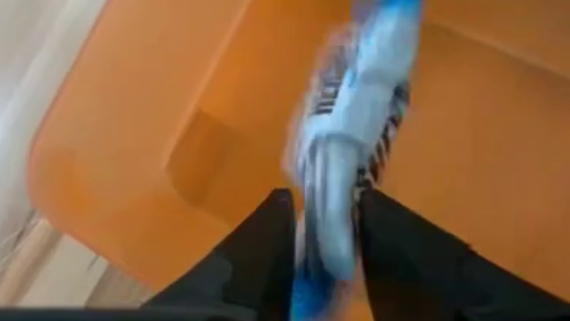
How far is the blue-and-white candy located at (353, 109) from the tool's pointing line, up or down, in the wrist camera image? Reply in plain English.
Shift 24 mm up to line up.
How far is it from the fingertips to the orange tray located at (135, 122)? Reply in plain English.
roughly 93 mm
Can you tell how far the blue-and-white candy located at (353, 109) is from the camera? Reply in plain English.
I'd say 101 mm.
